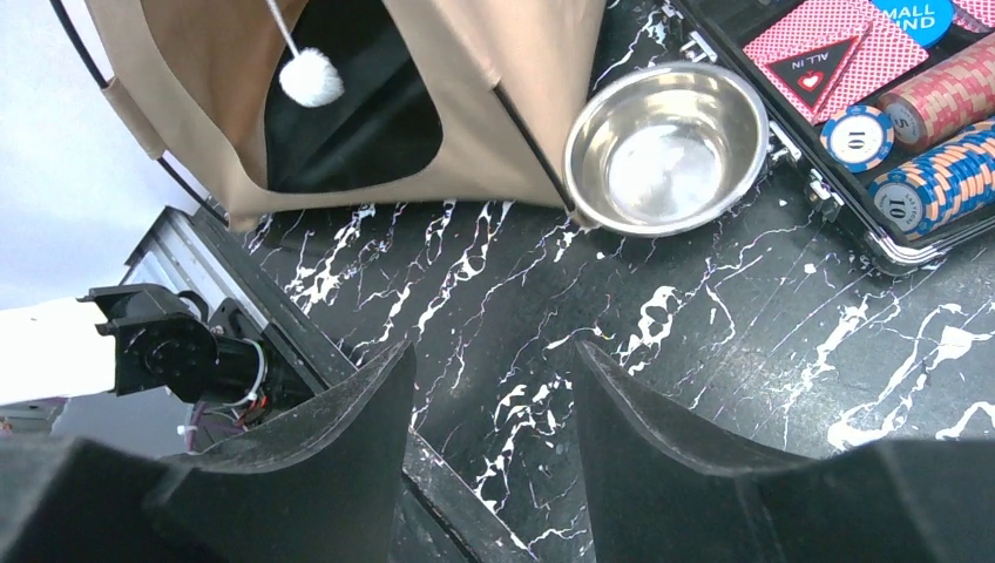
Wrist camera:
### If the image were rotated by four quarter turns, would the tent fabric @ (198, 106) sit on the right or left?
left

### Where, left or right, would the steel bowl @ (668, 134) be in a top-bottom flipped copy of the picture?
right

